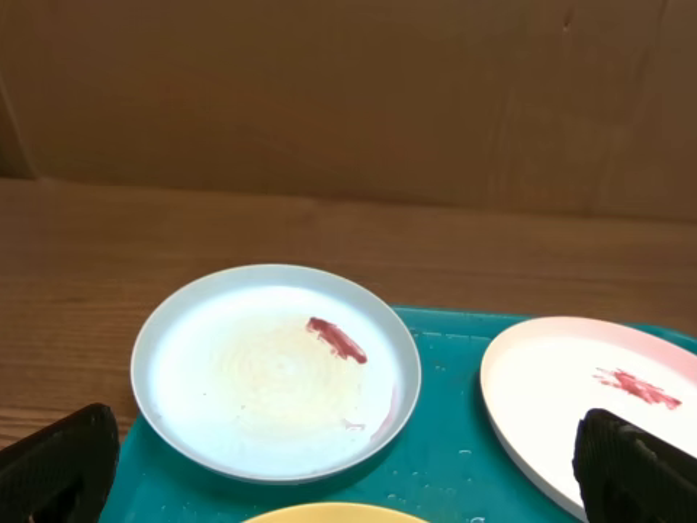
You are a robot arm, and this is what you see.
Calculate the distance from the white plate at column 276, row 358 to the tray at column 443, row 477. 13.3cm.
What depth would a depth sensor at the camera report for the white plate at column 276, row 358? 32.9cm.
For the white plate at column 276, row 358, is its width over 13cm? Yep.
